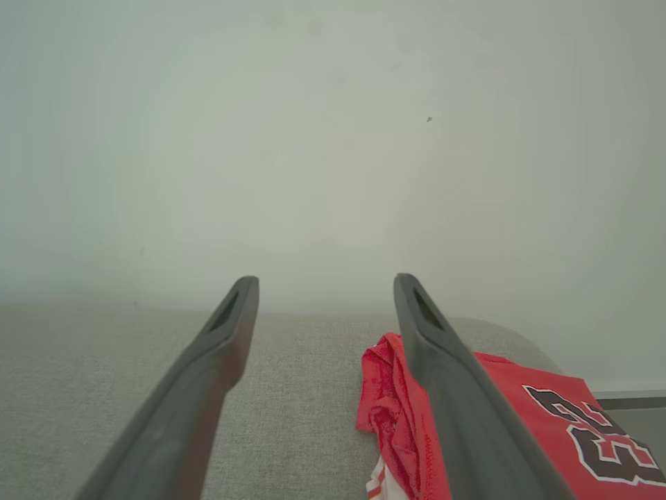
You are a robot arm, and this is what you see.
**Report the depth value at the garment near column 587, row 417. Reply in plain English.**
About 0.252 metres from the camera.

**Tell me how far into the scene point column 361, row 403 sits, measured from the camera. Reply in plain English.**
Somewhere near 0.243 metres.

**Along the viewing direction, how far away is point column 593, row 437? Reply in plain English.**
Roughly 0.219 metres.

